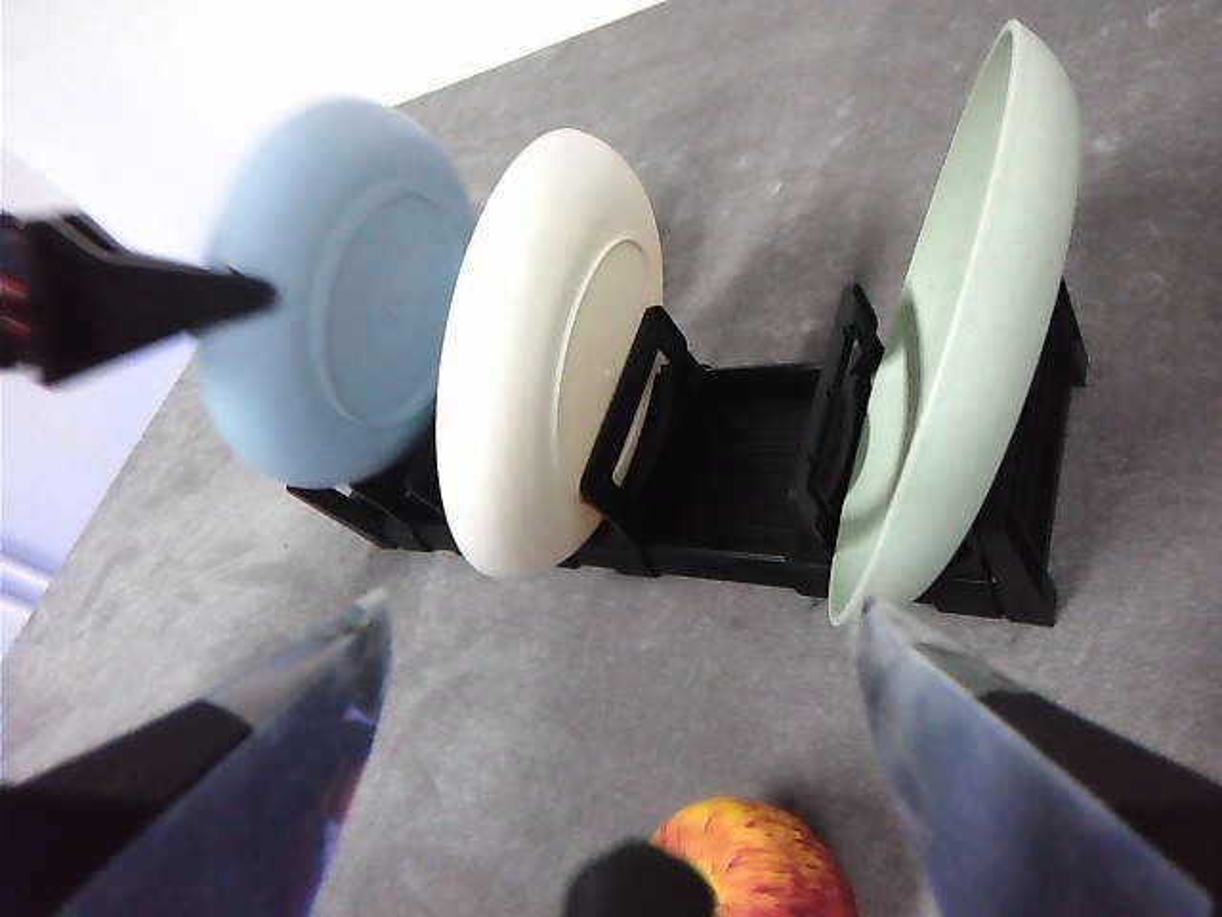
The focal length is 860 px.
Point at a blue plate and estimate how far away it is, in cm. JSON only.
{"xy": [346, 211], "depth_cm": 37.5}
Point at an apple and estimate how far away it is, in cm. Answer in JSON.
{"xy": [766, 868], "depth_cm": 26.5}
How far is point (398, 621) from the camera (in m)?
0.512
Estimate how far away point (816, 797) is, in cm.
33.1
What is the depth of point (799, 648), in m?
0.366
